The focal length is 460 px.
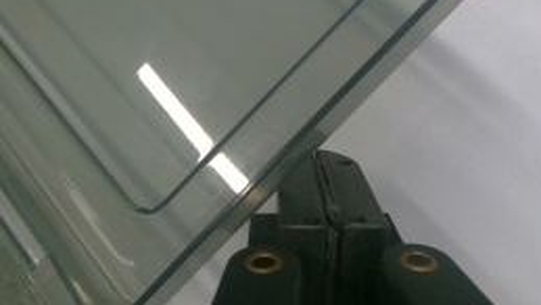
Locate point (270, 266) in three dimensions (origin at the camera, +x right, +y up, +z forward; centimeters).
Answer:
(0.0, -1.7, 6.9)

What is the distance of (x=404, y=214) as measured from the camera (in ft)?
0.392

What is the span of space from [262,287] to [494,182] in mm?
84

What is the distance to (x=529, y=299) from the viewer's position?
4.32 inches

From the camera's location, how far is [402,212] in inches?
4.71

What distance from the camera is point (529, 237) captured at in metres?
0.115

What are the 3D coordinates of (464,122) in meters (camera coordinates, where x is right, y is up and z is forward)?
(0.055, 0.009, 0.127)

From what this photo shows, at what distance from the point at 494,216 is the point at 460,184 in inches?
0.45

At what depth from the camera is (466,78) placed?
0.132 m

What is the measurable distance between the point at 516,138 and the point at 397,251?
0.075 metres

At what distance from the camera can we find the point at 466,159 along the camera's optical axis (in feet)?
0.406

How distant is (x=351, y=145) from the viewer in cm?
11.5

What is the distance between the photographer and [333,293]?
7.6 centimetres

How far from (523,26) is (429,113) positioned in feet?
0.139

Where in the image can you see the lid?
(147, 34)
